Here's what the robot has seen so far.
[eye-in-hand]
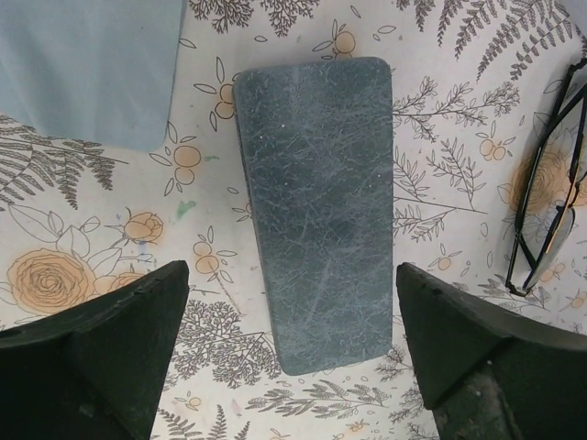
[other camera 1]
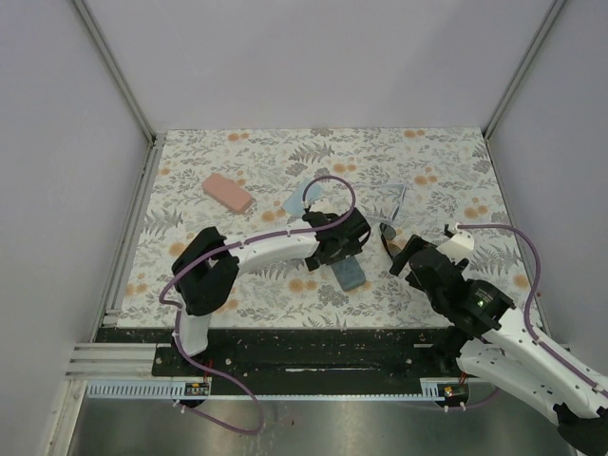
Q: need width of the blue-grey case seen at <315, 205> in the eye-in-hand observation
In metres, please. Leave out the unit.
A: 0.067
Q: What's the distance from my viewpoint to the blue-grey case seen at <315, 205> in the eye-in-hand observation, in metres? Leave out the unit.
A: 0.162
